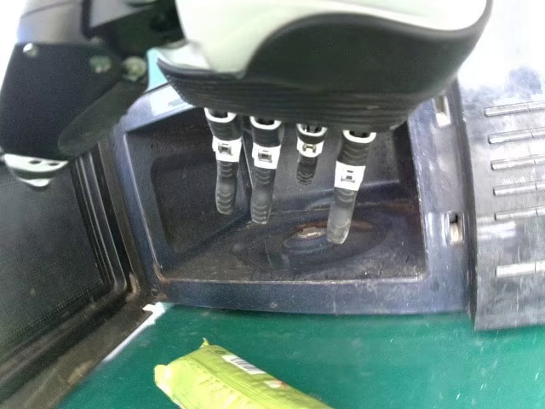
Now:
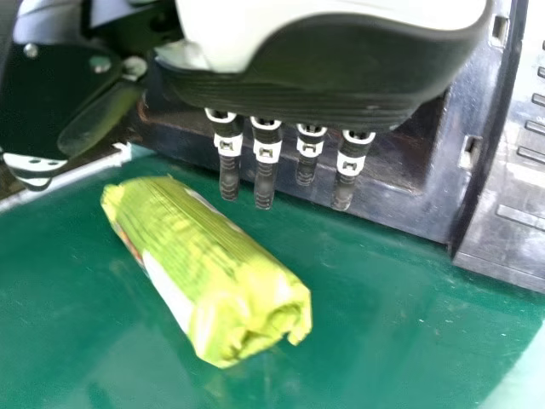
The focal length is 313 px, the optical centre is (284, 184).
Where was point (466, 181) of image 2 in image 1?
[461, 253]
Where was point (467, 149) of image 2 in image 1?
[454, 222]
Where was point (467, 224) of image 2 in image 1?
[475, 289]
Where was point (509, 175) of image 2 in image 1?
[495, 239]
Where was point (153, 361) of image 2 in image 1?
out of view
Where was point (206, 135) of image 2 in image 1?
[222, 280]
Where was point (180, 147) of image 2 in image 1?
[203, 297]
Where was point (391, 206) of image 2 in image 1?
[405, 296]
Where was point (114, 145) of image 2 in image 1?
[144, 308]
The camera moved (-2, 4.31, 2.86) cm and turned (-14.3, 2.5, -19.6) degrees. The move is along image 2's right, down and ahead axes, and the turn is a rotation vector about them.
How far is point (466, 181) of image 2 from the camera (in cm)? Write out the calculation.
Same point in image 1: (461, 253)
Lens distortion: too large to triangulate
Depth ≈ 20.9 cm
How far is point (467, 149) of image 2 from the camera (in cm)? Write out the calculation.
Same point in image 1: (454, 222)
Lens distortion: too large to triangulate
Depth ≈ 20.3 cm
